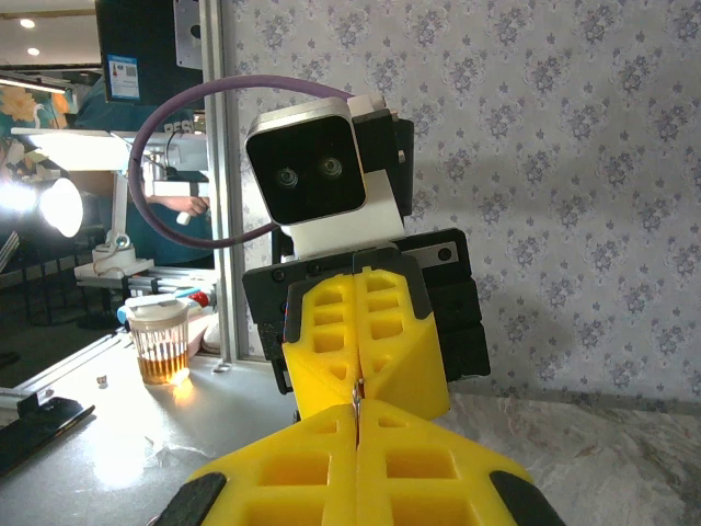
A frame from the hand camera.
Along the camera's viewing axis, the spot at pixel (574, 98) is 612 mm out.
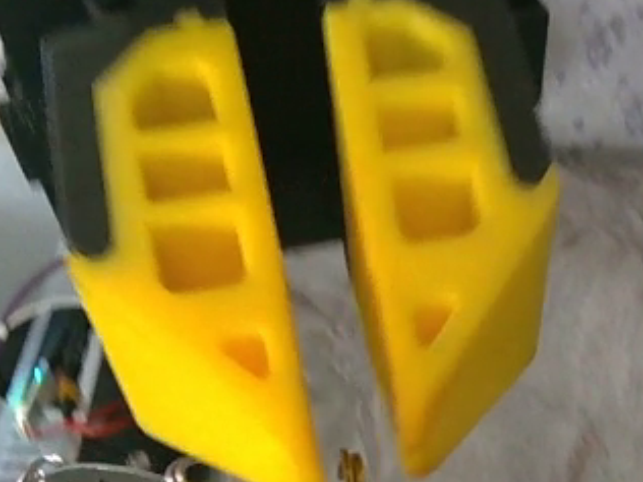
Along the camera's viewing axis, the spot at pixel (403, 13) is 117 mm out.
